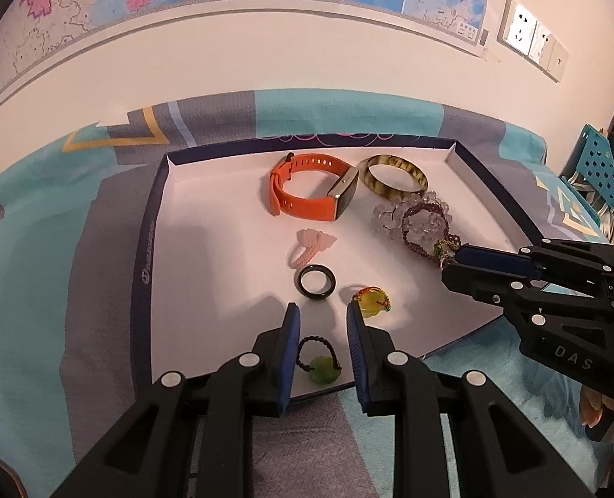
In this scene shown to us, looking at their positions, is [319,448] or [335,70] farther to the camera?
[335,70]

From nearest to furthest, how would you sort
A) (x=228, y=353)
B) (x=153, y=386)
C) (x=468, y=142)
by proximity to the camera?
(x=153, y=386) → (x=228, y=353) → (x=468, y=142)

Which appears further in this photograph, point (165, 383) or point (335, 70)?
point (335, 70)

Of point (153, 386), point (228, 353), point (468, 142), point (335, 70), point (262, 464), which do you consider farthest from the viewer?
point (468, 142)

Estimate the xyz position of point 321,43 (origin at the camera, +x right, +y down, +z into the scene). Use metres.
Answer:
(0.012, -0.219, 0.214)

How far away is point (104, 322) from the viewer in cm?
12.0

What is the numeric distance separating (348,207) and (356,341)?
12.4 cm

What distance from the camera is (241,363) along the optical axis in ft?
0.256

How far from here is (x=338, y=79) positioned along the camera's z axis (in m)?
0.253

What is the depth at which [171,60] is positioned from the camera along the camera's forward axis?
186 mm

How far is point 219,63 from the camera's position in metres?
0.207

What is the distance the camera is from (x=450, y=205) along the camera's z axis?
0.697 ft

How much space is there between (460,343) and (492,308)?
1.67 inches

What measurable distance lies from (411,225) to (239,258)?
0.405ft

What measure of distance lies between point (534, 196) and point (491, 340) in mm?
269

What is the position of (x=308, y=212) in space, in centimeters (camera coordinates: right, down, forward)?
(0.1, -2.5, 17.7)

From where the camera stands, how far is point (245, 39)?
0.634 feet

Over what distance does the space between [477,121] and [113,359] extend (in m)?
0.506

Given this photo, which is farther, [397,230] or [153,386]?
[397,230]

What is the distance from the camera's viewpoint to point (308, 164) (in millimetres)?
213

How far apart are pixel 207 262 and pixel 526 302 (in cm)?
17.8

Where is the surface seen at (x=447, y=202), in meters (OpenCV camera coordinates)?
(0.130, -0.043, 0.214)

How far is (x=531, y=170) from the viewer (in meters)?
0.307
